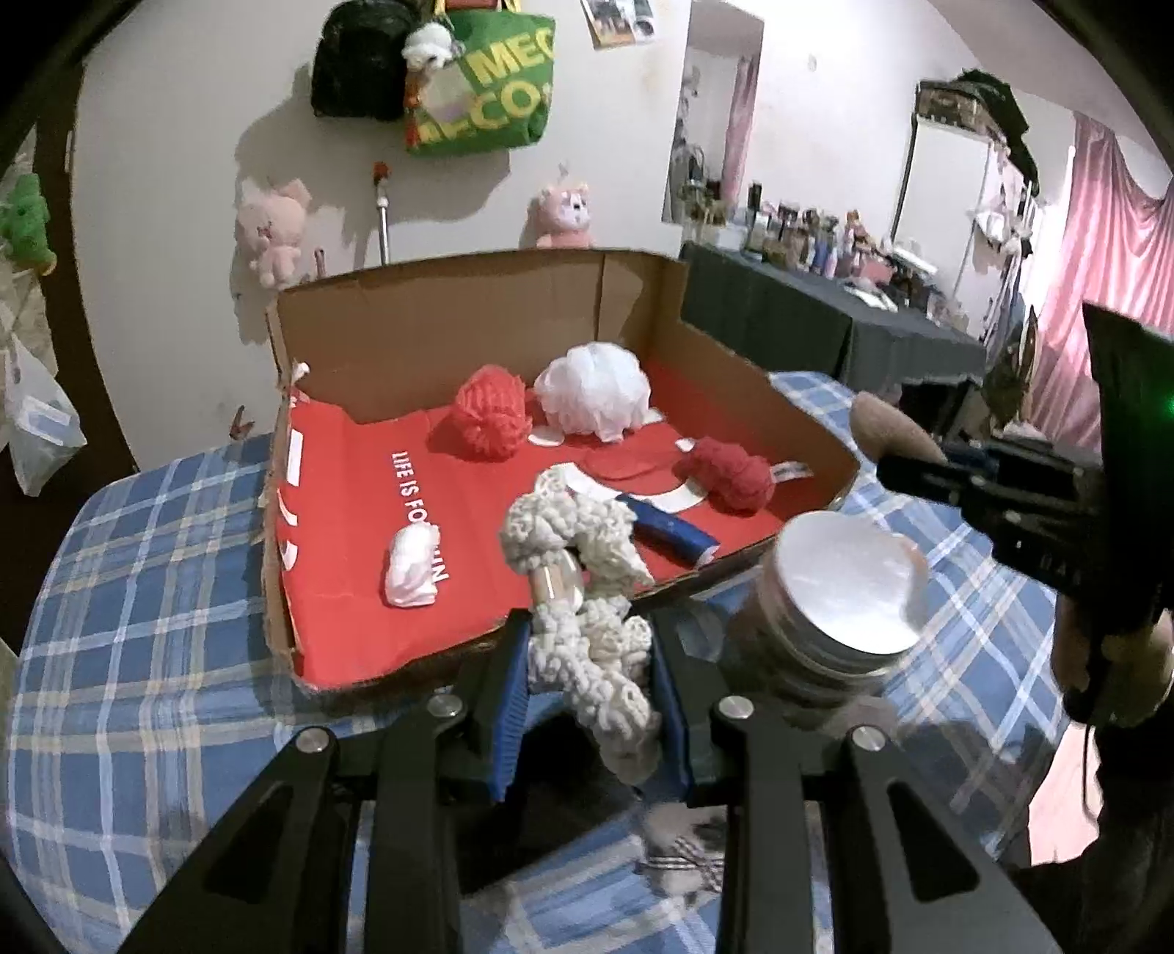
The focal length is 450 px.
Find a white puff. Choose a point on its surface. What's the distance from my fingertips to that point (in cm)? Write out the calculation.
Where the fingertips would meet: pixel (587, 626), depth ≈ 13.1 cm
White puff: pixel (593, 392), depth ≈ 33.6 cm
Forward = object depth − fingertip depth = 33.6 − 13.1 = 20.5 cm
Right of the fingertips ≈ 0.4 cm
Down from the fingertips ≈ -12.4 cm
Distance = √(forward² + right² + down²) = √(20.5² + 0.4² + (-12.4)²) = 24.0 cm
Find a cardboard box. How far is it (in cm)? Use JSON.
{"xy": [470, 309], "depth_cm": 33.9}
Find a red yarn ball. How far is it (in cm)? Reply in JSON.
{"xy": [490, 412], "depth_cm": 31.4}
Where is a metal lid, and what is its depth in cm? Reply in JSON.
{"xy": [844, 580], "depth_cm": 11.5}
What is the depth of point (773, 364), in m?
1.057
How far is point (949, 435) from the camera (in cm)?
149.7
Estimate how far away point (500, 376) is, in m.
0.335
